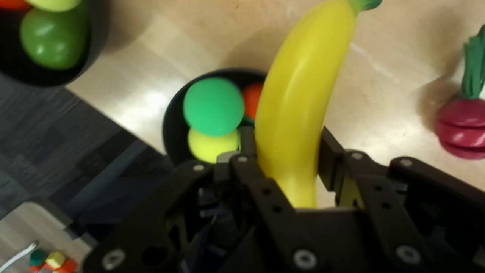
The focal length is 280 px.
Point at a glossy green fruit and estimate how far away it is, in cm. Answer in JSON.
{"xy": [54, 38], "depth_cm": 27.8}
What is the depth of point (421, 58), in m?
0.277
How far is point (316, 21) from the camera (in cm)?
14.0
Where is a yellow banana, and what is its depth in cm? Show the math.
Pixel: (299, 102)
Opposite edges: (263, 85), (328, 102)
Apparent span = √((328 − 263)² + (102 − 85)²) = 67 px
Physical span ≈ 3.5 cm
Distance from the camera = focal length × physical span / apparent span = 280 × 3.5 / 67 = 14.6 cm
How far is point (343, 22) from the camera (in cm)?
14.2
